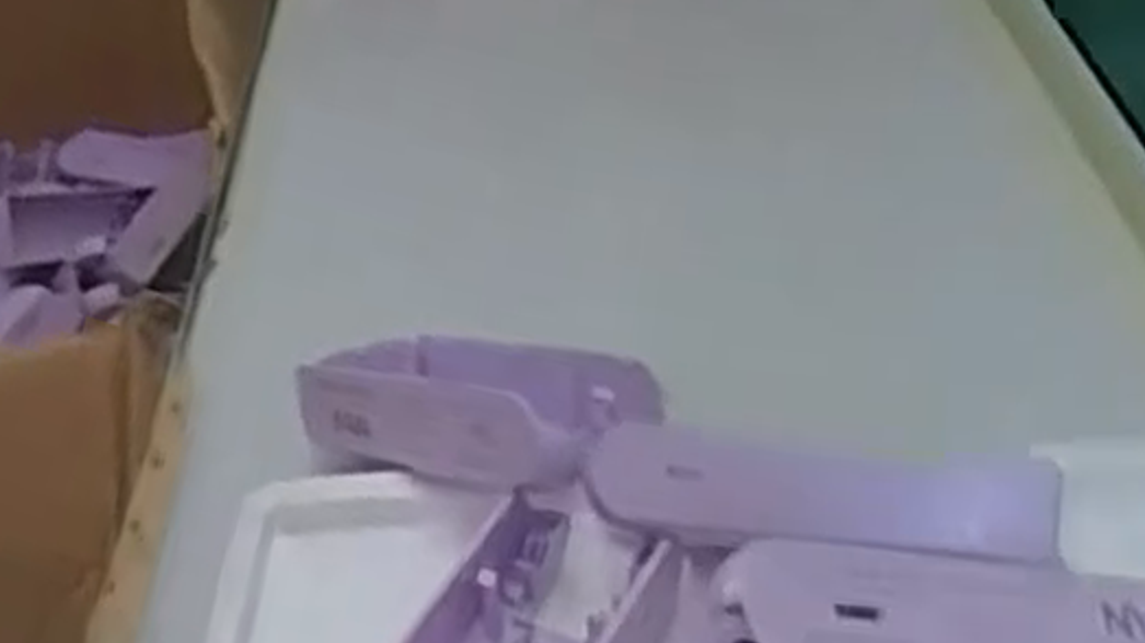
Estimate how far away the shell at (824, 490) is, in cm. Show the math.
Edge pixels: (585, 478), (1059, 520)
Real size ≈ 10.7 cm
Size in the image = √((1059 − 585)² + (520 − 478)²) = 476 px
Focal length ≈ 1620 px
Depth = focal length × real size ÷ size in the image = 1620 × 10.7 ÷ 476 = 36.4 cm
